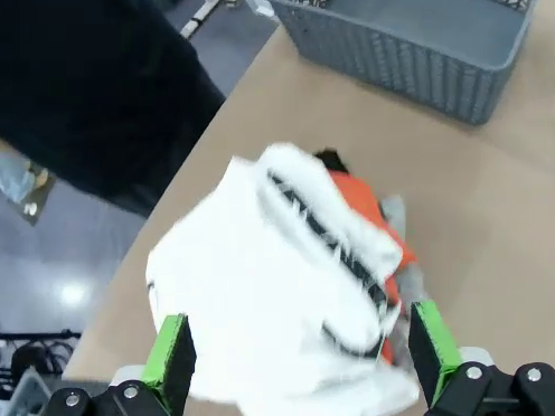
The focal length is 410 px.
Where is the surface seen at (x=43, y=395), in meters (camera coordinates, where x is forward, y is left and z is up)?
(0.417, 0.300, -0.241)

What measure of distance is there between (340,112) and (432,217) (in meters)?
0.175

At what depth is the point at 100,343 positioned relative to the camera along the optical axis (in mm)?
513

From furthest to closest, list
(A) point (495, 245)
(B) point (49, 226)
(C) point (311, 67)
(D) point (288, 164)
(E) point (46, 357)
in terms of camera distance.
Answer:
(B) point (49, 226), (E) point (46, 357), (C) point (311, 67), (A) point (495, 245), (D) point (288, 164)

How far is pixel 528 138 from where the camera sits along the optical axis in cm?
40.0

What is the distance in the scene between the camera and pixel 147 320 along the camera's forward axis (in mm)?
498

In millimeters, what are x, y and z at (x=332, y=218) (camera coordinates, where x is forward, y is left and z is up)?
(286, -39, -8)

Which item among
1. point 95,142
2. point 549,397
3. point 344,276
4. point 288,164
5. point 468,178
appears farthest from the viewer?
point 95,142

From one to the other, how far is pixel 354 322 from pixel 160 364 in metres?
0.142

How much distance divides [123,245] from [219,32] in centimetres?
109.8

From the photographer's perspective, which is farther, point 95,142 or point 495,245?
point 95,142

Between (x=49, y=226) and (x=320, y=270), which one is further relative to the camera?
(x=49, y=226)

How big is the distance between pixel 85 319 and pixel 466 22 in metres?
1.759

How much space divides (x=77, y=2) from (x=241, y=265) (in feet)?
1.451

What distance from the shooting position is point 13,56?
43.0 centimetres

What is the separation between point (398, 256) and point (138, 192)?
550 mm

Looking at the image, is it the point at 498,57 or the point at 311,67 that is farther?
the point at 311,67

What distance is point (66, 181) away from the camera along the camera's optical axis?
638 mm

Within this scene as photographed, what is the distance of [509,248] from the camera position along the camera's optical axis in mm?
377

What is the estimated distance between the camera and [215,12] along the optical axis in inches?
74.69

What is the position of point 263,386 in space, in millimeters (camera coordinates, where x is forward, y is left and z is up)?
(278, 11, -131)

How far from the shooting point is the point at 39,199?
1932 mm

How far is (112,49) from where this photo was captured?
0.533 metres
